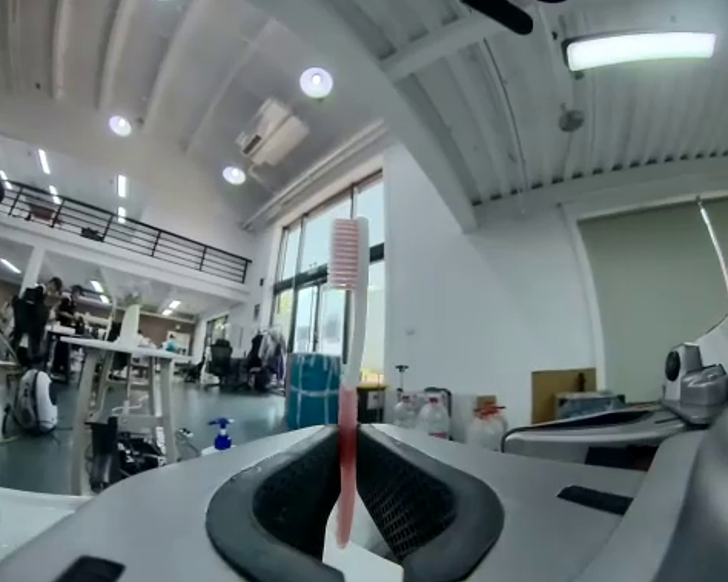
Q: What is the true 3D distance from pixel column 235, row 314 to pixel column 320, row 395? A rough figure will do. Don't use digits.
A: Four hundred fifty-two centimetres.
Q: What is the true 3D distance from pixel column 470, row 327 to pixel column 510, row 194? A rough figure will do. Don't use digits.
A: One hundred fifty-four centimetres.
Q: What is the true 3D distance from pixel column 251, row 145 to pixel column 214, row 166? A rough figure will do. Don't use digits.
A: Two hundred thirty-nine centimetres.
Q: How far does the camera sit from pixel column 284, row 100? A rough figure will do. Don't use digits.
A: Three hundred fifty centimetres.
